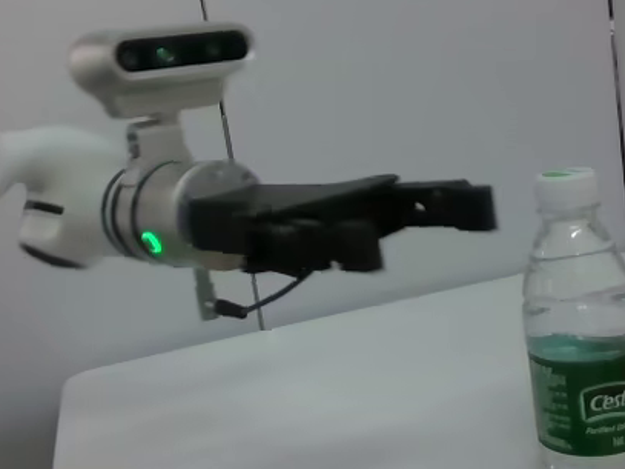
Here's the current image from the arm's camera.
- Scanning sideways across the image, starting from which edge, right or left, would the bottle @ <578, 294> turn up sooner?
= right
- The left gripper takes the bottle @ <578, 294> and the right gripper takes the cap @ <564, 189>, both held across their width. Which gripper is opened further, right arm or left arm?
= left arm
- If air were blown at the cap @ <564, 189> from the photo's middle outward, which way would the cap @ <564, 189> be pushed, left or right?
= right
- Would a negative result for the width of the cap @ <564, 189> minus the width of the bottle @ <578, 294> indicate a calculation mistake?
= no
